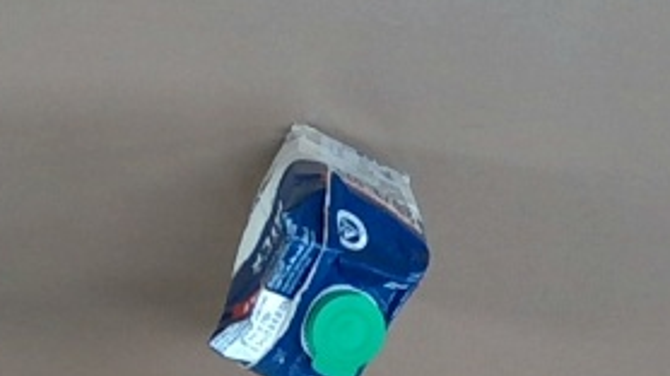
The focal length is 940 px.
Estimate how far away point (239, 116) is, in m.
0.543
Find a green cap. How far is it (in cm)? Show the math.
Location: (345, 326)
Edges: (312, 362), (372, 302)
Span in pixels = sqrt((372 - 312)^2 + (362 - 302)^2) = 85 px
True span: about 3.3 cm
Distance from the camera = focal length * true span / span in pixels = 940 * 3.3 / 85 = 36.5 cm
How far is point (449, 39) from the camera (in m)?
0.523
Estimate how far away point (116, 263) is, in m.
0.576
